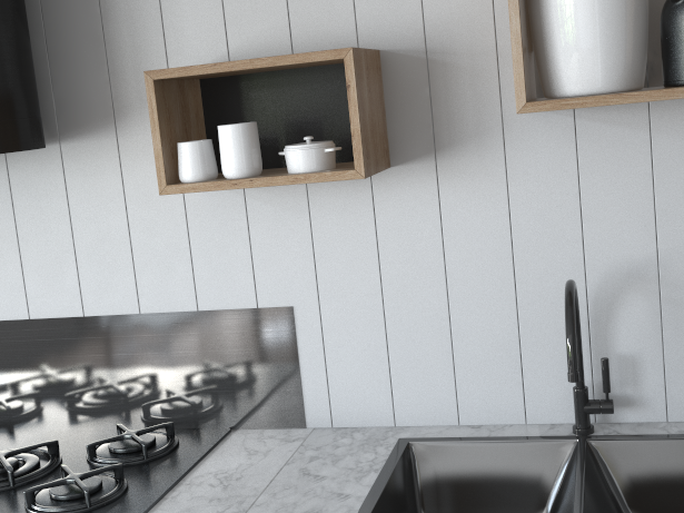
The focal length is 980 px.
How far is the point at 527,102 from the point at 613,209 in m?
0.40

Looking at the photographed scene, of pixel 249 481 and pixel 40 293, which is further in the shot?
pixel 40 293

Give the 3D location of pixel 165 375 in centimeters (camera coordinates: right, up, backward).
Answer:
(-43, -29, -243)

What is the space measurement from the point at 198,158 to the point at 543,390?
0.92 metres

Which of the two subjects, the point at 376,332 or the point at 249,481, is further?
the point at 376,332

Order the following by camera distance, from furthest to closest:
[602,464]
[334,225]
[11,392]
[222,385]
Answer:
[11,392] → [222,385] → [334,225] → [602,464]

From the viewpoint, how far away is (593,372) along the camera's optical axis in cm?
216

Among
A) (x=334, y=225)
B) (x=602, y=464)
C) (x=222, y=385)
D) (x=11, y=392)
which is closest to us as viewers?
(x=602, y=464)

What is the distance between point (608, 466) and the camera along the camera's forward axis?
2.06m

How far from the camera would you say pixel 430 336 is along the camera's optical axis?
2241mm

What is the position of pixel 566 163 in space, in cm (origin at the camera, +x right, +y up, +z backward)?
(48, 20, -209)

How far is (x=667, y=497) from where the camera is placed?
2.03 meters

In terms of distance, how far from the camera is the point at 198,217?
7.66 feet

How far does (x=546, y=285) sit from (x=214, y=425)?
0.88 metres

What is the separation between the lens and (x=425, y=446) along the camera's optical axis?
218 centimetres

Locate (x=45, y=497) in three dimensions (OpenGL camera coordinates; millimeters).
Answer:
(-611, -498, -2059)

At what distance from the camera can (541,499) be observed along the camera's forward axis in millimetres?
2095

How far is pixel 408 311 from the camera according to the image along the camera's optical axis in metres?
2.24

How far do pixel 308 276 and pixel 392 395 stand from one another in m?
0.34

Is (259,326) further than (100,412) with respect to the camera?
No

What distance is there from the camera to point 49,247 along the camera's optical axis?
2452 millimetres

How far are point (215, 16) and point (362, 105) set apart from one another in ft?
1.61

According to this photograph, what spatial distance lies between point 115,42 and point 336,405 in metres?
1.00
